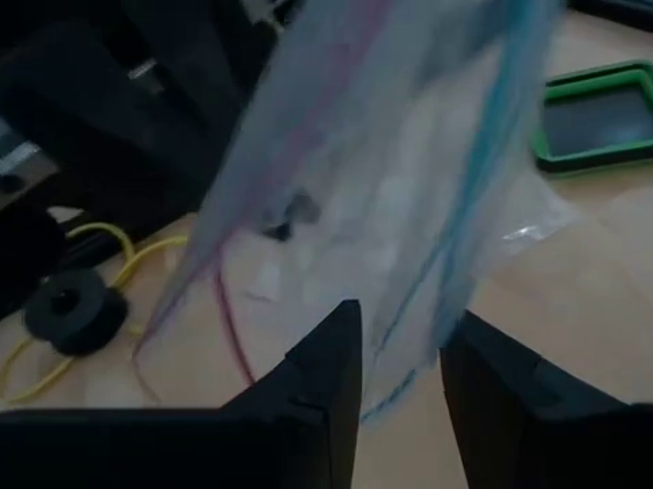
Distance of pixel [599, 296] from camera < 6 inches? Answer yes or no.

no

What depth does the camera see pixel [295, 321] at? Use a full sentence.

Pixel [295, 321] lies at roughly 32.8 centimeters from the camera.

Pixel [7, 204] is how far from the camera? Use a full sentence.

Pixel [7, 204] sits 13.9 centimeters from the camera.

